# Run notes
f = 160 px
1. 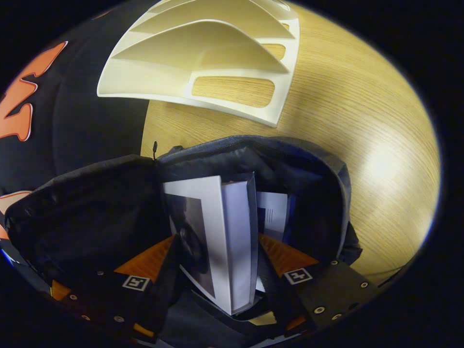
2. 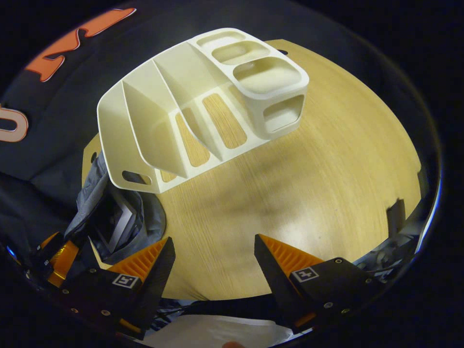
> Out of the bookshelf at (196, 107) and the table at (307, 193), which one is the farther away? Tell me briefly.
The bookshelf, I'd say.
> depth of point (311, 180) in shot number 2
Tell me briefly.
The camera is 24.2 centimeters from point (311, 180) in shot number 2.
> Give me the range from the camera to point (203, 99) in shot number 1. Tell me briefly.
Approximately 24.2 centimeters.
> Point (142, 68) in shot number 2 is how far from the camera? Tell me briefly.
It's 19.6 centimeters away.
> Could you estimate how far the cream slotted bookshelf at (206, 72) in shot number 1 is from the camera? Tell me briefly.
About 22.8 centimeters.
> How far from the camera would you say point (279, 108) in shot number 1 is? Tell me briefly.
It's 16.9 centimeters away.
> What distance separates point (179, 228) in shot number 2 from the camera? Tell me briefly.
The camera is 28.9 centimeters from point (179, 228) in shot number 2.
